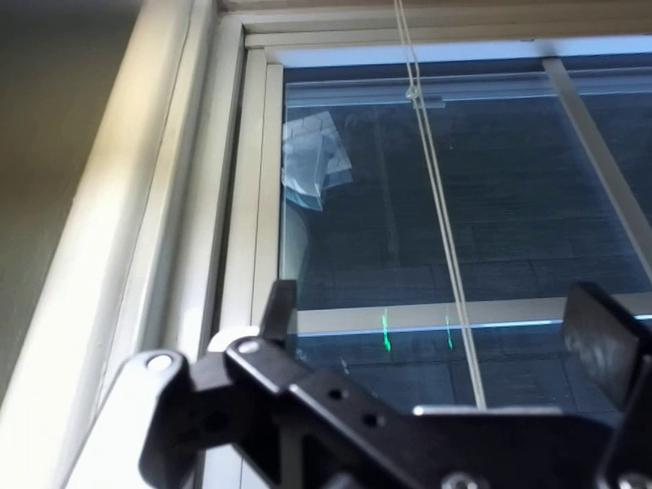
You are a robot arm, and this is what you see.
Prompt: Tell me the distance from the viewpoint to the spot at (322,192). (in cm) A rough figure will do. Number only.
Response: 37

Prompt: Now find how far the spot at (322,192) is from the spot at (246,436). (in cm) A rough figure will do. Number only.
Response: 27

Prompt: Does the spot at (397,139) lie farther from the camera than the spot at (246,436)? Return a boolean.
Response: true

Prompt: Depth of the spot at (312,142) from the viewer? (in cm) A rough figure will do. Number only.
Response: 41

